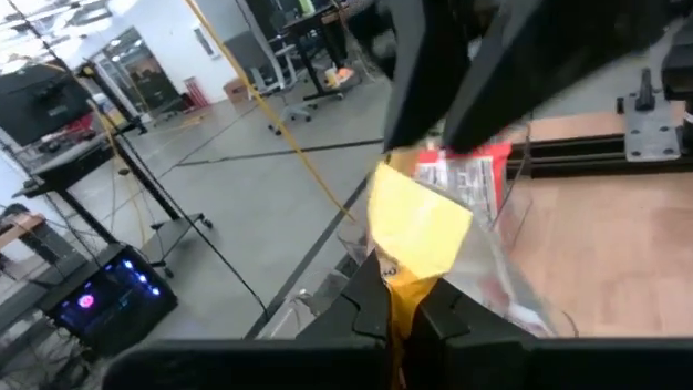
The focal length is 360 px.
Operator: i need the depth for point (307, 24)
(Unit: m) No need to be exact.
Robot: The camera is 4.0 meters from point (307, 24).
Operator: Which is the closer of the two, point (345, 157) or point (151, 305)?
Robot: Point (151, 305), I think.
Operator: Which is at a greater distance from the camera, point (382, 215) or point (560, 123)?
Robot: It would be point (560, 123).
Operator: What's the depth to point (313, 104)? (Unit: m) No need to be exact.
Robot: 4.5 meters or so.
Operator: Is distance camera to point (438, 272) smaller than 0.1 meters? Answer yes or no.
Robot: yes
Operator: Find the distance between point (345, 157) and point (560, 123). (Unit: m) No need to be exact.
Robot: Looks like 2.4 meters.
